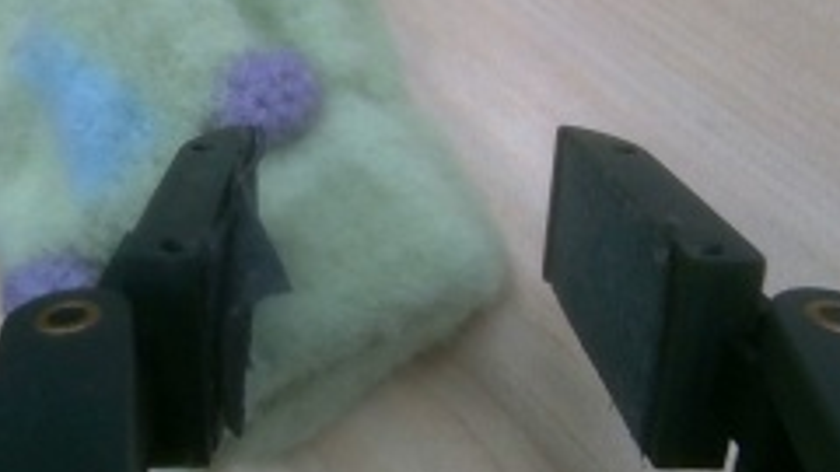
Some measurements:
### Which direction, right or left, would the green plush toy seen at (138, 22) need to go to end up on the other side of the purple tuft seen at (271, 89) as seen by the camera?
right

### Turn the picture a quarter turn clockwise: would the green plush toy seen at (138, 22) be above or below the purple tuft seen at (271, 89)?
above

